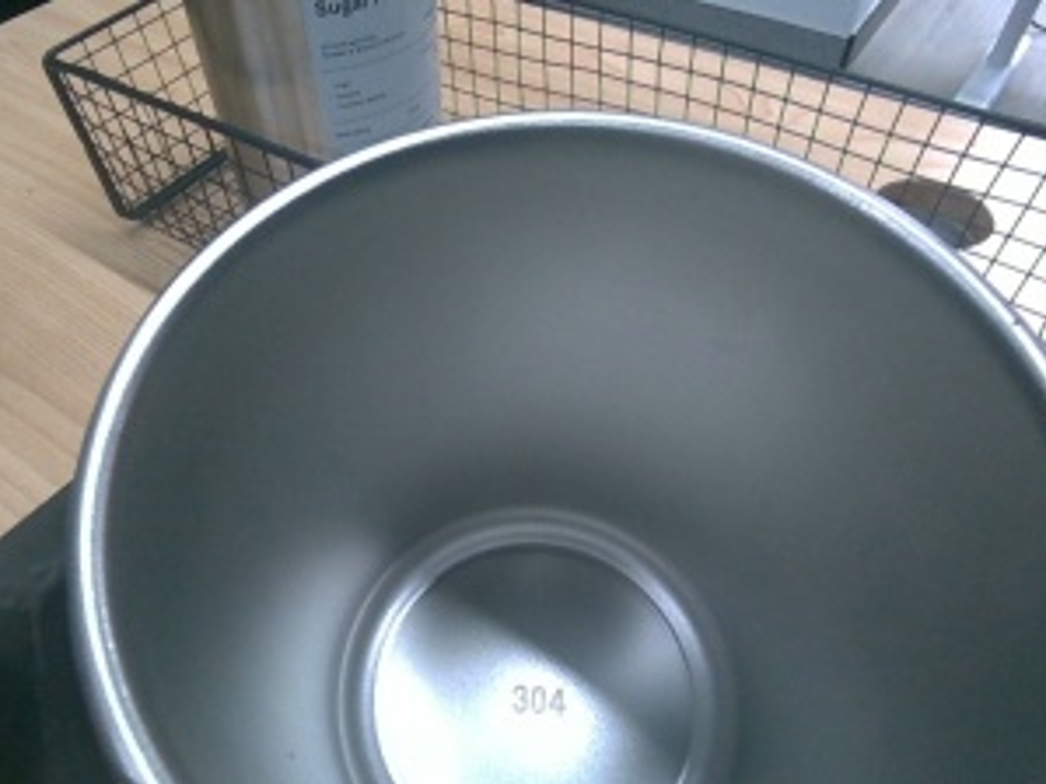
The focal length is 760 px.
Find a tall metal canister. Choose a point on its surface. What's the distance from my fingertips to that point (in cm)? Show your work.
Where the fingertips would meet: at (545, 463), depth ≈ 11.2 cm
Tall metal canister: at (313, 71), depth ≈ 24.6 cm
Forward = object depth − fingertip depth = 24.6 − 11.2 = 13.4 cm
Right of the fingertips ≈ -6.5 cm
Down from the fingertips ≈ -11.9 cm
Straight-line distance = √(forward² + right² + down²) = √(13.4² + (-6.5)² + (-11.9)²) = 19.1 cm
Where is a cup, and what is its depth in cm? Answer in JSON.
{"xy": [620, 509], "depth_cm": 11.7}
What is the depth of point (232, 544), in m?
0.09
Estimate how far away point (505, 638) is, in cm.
11.6
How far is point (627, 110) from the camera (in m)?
0.39
